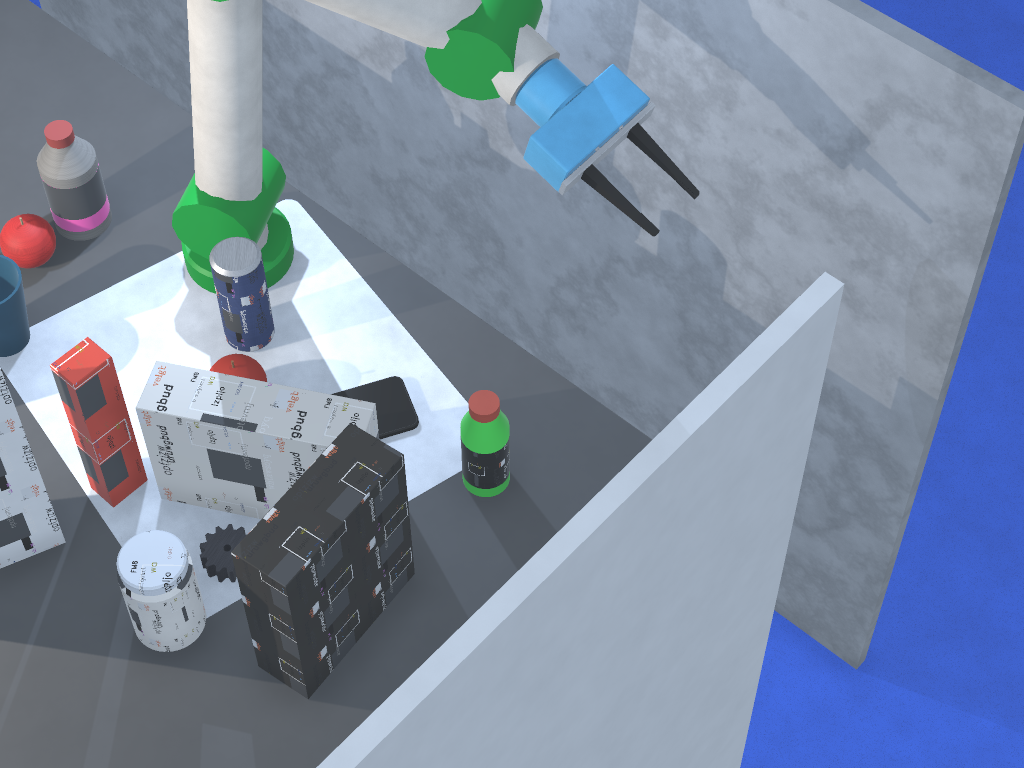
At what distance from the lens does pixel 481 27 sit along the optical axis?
1809 mm

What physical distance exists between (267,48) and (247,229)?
72.6 centimetres

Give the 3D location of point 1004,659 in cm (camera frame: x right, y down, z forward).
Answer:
(67.3, 37.7, 259.2)

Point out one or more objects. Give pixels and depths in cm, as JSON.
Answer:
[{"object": "jar", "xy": [161, 590], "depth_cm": 172.0}, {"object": "gear", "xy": [220, 552], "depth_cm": 185.2}]

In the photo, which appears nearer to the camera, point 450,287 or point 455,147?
point 455,147

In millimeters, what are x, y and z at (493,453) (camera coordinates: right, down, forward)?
(-18, 68, 1852)

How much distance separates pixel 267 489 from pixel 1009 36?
196.6 cm

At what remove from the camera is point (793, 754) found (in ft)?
8.24

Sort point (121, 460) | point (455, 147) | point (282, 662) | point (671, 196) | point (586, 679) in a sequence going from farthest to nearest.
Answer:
point (455, 147) > point (671, 196) > point (121, 460) > point (282, 662) > point (586, 679)

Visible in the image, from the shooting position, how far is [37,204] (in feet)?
7.05

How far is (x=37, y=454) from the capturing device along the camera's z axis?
6.388 feet

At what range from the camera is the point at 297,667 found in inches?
68.34

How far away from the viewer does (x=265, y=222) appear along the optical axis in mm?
2021

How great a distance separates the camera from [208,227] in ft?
6.53

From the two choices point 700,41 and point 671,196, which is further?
point 671,196

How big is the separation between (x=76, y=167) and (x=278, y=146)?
78.3 centimetres

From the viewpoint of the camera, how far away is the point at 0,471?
175.5 cm

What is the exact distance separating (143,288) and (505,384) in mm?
418
